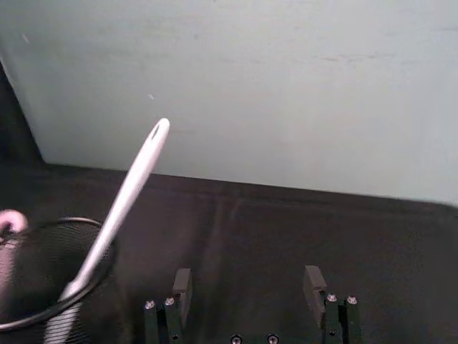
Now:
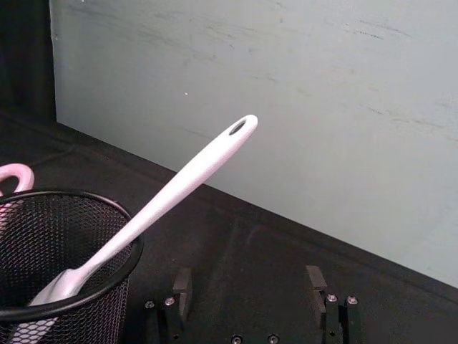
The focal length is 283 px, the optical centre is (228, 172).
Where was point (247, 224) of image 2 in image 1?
[229, 201]
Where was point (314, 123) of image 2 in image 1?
[277, 88]
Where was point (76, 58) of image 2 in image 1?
[39, 94]
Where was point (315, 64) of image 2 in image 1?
[259, 31]
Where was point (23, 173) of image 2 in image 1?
[14, 218]
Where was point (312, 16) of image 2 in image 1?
out of view
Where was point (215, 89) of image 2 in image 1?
[176, 84]
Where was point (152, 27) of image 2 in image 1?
[98, 43]
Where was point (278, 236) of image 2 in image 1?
[259, 204]
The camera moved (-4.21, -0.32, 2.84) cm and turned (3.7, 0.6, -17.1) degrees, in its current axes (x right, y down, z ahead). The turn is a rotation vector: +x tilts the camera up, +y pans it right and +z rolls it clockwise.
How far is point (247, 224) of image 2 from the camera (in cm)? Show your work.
In image 1: (229, 201)
Lens distortion: small
Corrected for the turn = (229, 201) rotated by (-3.7, -0.6, 17.1) degrees = (215, 218)
Shift in x = 215 - 247 = -32 px
Pixels from centre = 215 - 228 = -13 px
Depth = (focal length * move right - pixels from centre * move ahead) / shift = (283 * (-4.21) - (-13) * 2.84) / (-32) = (-1191.43 - (-36.92)) / (-32) = -1154.51 / (-32) = 36.1 cm
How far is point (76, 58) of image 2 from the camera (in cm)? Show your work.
In image 1: (39, 94)
Lens distortion: small
Corrected for the turn = (39, 94) rotated by (-3.7, -0.6, 17.1) degrees = (67, 61)
Shift in x = 67 - 76 = -9 px, too small to triangulate
Estimated depth ~ 77.3 cm
